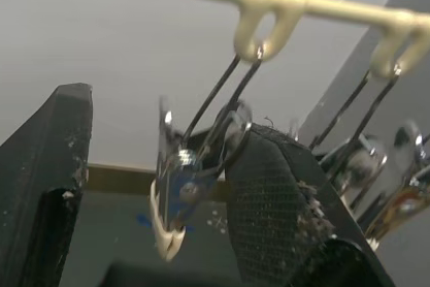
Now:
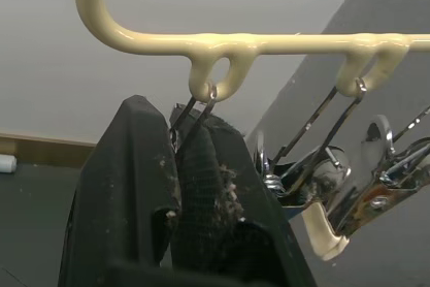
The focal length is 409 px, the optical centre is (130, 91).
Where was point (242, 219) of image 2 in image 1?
on the gripper
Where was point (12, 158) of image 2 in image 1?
hidden
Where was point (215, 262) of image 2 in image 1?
on the gripper
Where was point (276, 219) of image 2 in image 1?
on the gripper
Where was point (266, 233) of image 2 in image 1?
on the gripper
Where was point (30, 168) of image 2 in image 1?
hidden
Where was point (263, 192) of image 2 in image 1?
on the gripper
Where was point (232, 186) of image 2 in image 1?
on the gripper
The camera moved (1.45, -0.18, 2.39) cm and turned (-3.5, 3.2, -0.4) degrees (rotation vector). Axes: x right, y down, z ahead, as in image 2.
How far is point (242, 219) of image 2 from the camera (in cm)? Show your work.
Match in image 1: it moves with the camera, so can't triangulate
Depth by eye: about 6.2 cm
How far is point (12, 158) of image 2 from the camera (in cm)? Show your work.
Match in image 1: hidden, so can't triangulate
Depth by eye: about 90.5 cm
